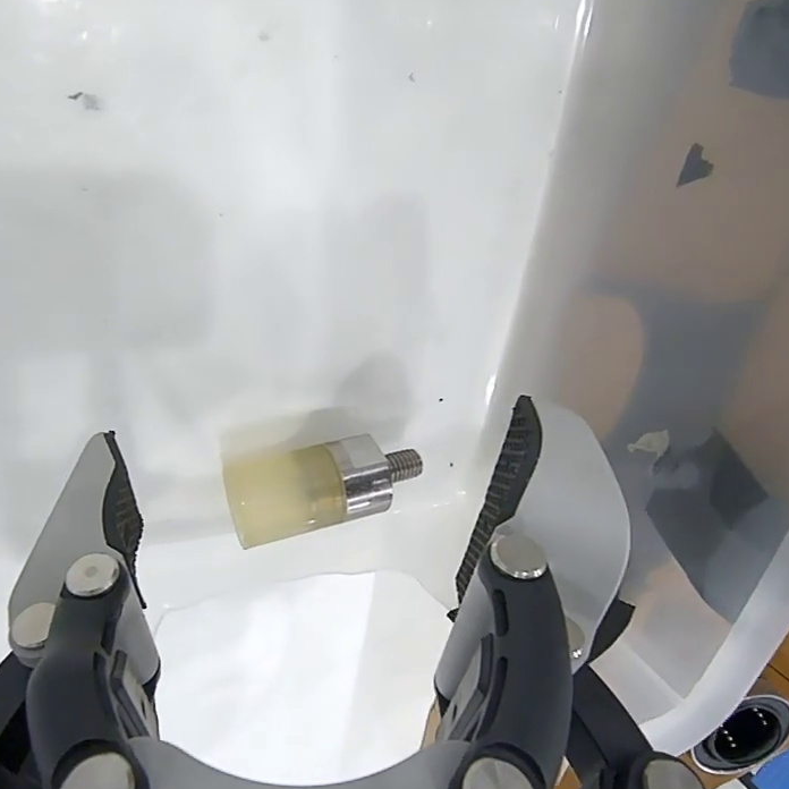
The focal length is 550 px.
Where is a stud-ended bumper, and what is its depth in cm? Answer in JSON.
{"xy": [303, 498], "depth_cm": 15.6}
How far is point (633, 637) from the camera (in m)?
0.147
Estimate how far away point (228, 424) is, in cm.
16.1
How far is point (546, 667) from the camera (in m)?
0.073
